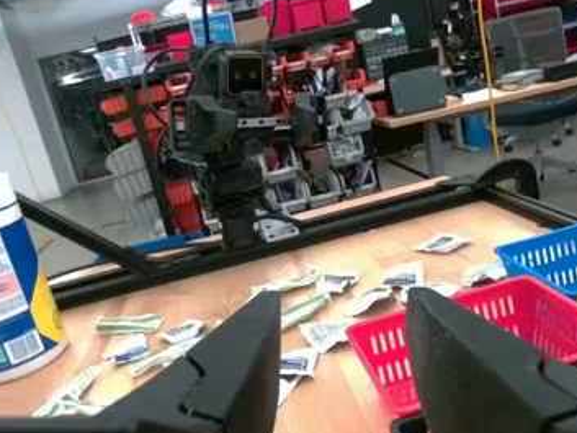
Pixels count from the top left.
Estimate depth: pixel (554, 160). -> 334.5 cm
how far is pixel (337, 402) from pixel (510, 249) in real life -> 22.1 cm
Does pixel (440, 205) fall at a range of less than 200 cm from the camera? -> yes
